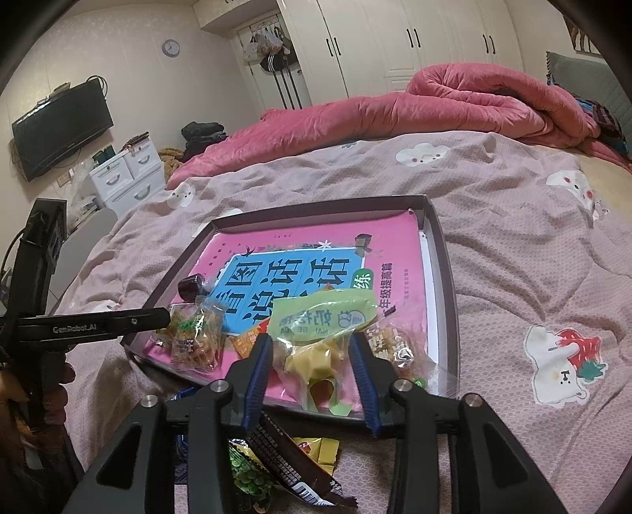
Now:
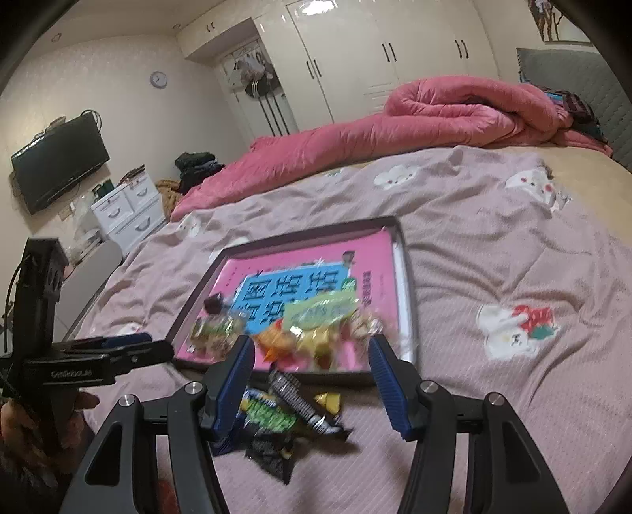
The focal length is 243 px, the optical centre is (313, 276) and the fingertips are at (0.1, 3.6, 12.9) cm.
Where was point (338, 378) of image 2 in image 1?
[340, 421]
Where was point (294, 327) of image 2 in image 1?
[284, 336]
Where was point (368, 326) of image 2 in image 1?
[392, 352]
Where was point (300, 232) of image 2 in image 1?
[304, 205]
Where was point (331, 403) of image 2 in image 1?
[325, 453]
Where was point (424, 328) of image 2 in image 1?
[461, 352]
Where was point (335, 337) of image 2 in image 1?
[341, 356]
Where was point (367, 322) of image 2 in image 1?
[390, 345]
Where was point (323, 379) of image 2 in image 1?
[317, 419]
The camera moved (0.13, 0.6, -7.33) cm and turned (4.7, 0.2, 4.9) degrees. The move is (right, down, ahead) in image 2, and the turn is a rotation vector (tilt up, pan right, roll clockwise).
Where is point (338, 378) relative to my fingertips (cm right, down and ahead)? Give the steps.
Match in image 1: (340, 421)
Lens distortion: too large to triangulate
Depth by eye ≈ 18.4 cm
Right of the camera ≈ 2.1 cm
Down from the camera ≈ 8.2 cm
Offset = (right, down, depth) − fingertips = (2.1, 8.2, 18.4) − (0.1, 3.6, 12.9) = (2.0, 4.6, 5.5) cm
Between the fingers? no
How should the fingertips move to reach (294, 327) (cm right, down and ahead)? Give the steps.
Match in image 1: (284, 336)
Lens distortion: small
With the camera's turn undone = (284, 336) rotated by (-4.7, -0.2, -4.9) degrees = (289, 360)
Shift in y = 360 − 327 = 33 px
Pixels from centre = 360 − 276 = 84 px
Depth = (focal length × move down − pixels from centre × move ahead) ÷ shift = (243 × 0.6 − 84 × (-7.33)) ÷ 33 = (145.8 − (-615.72)) ÷ 33 = 761.52 ÷ 33 = 23.1 cm
Right of the camera = (x − centre x) × depth ÷ focal length = (294 − 313) × 23.1 ÷ 243 = -1.8 cm
Down from the camera = (y − centre y) × depth ÷ focal length = (327 − 276) × 23.1 ÷ 243 = 4.8 cm
Offset = (right, down, depth) − fingertips = (-1.8, 4.8, 23.1) − (0.1, 3.6, 12.9) = (-1.9, 1.2, 10.2) cm
Between the fingers? no
